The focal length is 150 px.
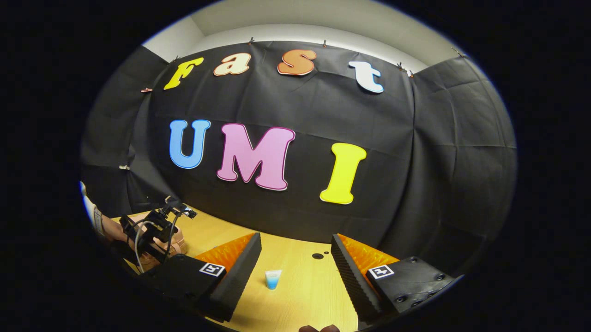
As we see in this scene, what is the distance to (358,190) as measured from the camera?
0.61 m

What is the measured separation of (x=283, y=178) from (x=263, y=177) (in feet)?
0.30

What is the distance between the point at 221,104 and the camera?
2.039 ft

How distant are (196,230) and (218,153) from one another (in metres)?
0.49

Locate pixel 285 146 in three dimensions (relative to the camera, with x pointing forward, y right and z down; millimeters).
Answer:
(618, -49, -115)

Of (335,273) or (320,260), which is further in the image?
(320,260)

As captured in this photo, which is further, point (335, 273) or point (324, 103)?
point (324, 103)

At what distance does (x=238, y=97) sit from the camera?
0.61 metres

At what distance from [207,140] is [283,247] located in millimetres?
727

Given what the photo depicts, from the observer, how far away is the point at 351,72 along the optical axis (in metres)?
0.56

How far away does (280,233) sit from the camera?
0.72 meters

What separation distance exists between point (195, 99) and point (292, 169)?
0.74 m

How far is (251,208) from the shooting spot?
70.0cm

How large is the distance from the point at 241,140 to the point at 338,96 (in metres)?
0.51

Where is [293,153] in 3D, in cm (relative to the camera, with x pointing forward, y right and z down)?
(62.2, -1.2, -8.2)

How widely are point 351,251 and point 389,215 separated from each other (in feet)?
2.26

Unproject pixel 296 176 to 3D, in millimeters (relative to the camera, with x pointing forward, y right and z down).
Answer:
(633, -2, 32)

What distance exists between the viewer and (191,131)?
0.64 m

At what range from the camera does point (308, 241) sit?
0.71 m

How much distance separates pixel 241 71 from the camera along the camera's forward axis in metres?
0.59
